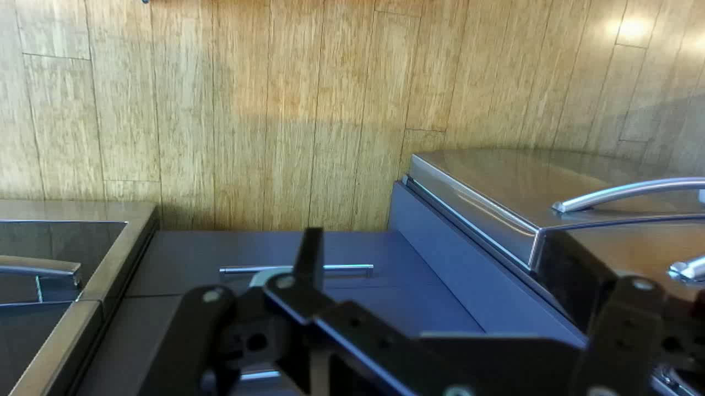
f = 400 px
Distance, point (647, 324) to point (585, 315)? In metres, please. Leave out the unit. 0.041
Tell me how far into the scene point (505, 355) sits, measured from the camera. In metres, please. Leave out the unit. 0.091
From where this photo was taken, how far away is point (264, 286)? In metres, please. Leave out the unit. 0.112
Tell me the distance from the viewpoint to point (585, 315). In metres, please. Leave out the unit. 0.131
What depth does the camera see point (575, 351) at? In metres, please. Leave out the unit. 0.090
